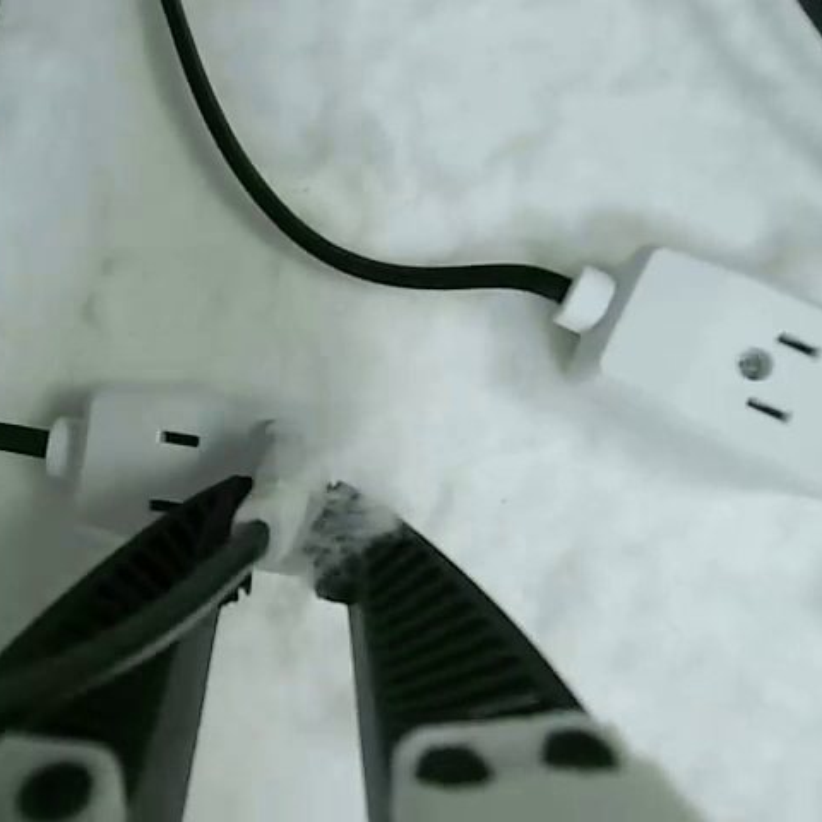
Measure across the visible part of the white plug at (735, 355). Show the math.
True size ~ 2.7 cm
Edges: (702, 438), (764, 285)
Size in pixels = sqrt((764 - 702)**2 + (438 - 285)**2) = 165 px
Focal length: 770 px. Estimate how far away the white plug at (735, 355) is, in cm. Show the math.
Distance = focal length * true size / size in pixels = 770 * 2.7 / 165 = 12.6 cm
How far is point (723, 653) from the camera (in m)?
0.141
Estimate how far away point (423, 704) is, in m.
0.090
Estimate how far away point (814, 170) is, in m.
0.143
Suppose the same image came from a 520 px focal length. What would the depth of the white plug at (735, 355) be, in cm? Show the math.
Distance = focal length * true size / size in pixels = 520 * 2.7 / 165 = 8.5 cm
